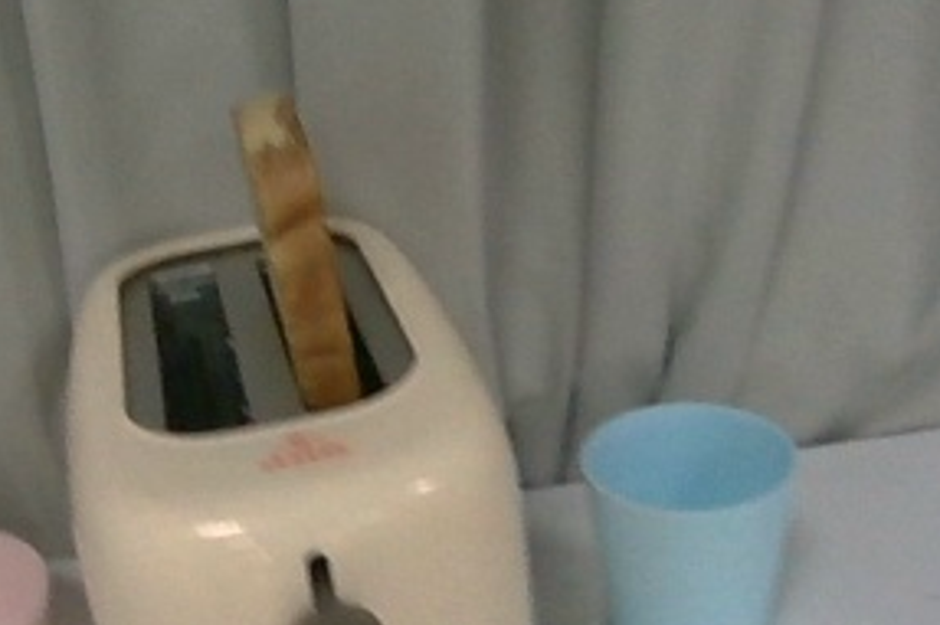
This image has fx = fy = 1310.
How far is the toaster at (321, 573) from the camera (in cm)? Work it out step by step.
Real span: about 12.3 cm
Edges: (94, 619), (521, 534)
Apparent span = sqrt((521 - 94)^2 + (619 - 534)^2) = 435 px
Depth = focal length * real span / apparent span = 1310 * 12.3 / 435 = 37.0 cm
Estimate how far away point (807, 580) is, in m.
0.530
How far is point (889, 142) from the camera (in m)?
0.519
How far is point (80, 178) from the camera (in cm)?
48.5
